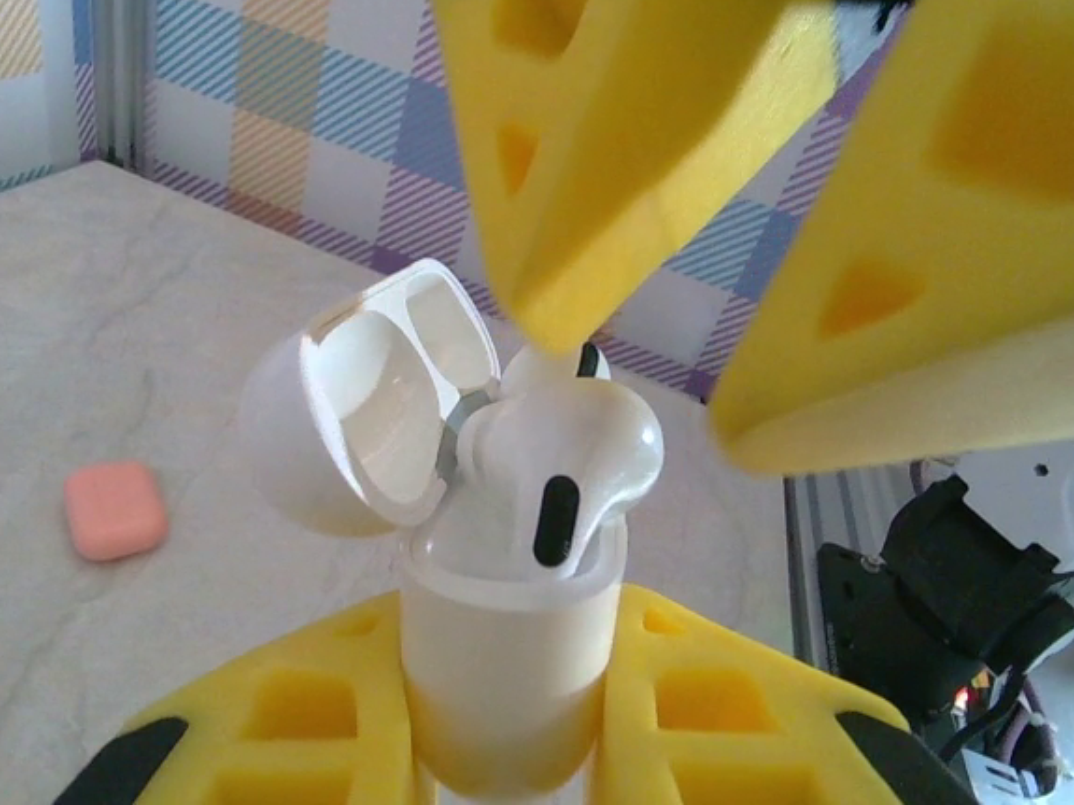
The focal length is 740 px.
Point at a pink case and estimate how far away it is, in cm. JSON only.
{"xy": [114, 505], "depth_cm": 37.8}
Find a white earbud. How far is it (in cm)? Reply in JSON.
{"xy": [559, 458], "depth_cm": 6.6}
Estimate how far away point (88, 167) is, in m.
0.705
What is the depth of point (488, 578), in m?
0.064
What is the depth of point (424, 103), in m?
0.685
